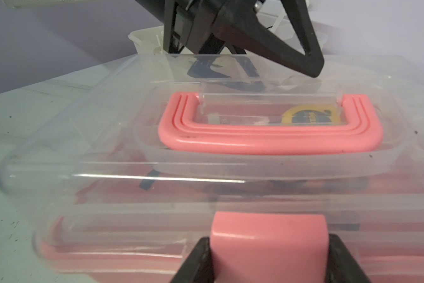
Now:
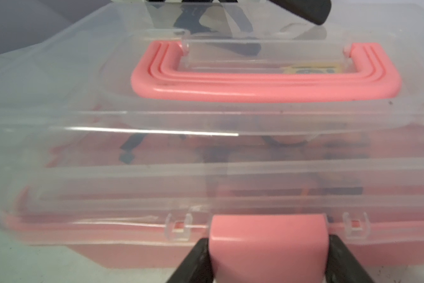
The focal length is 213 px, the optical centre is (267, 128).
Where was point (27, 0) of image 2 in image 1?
[54, 38]
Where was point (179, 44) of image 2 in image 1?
[196, 95]
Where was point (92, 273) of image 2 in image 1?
out of view
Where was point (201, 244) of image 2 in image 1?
on the gripper
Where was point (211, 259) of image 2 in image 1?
on the gripper
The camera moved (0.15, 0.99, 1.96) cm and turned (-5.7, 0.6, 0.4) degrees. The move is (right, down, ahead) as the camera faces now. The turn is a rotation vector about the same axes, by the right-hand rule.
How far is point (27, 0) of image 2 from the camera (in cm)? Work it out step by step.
In image 1: (54, 38)
Lens distortion: small, but non-square pixels can throw off triangulation
Depth ~ 42.2 cm
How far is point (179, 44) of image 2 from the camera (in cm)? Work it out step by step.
In image 1: (196, 95)
Lens distortion: small, but non-square pixels can throw off triangulation
Depth ~ 11.2 cm
